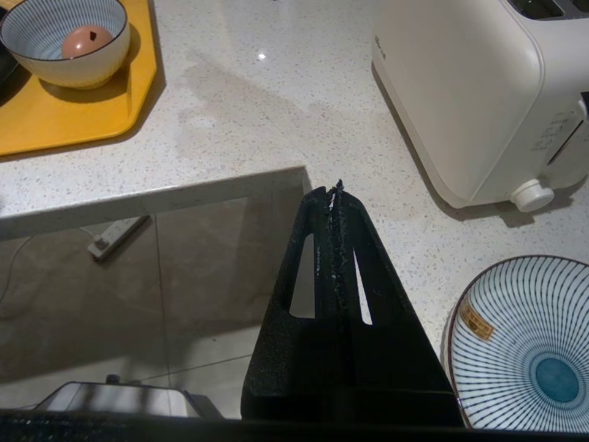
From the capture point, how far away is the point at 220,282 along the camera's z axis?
1.217 m

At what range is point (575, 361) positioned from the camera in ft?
1.015

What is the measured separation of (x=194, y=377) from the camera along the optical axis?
1078 millimetres

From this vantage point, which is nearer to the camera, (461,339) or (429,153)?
(461,339)

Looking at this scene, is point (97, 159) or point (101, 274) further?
point (101, 274)

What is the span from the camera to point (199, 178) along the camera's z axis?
37.6cm

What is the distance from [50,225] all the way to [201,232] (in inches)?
36.75

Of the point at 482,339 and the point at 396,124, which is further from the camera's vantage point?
the point at 396,124

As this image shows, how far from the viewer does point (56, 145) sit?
0.383 metres

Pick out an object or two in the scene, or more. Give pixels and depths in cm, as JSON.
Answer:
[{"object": "striped plate", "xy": [565, 350], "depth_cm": 31.3}, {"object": "toaster", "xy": [467, 92], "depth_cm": 29.4}]

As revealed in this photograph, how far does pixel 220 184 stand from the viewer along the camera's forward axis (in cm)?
38.3

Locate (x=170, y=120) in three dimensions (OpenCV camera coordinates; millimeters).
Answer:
(-128, -104, 410)

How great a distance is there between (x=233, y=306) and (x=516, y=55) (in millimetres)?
1052

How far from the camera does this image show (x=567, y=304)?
321mm

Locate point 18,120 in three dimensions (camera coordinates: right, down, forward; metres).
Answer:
(-0.283, -0.103, 0.403)

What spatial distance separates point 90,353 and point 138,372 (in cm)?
15.1

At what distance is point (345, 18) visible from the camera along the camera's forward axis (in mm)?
497

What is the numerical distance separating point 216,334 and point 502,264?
948mm
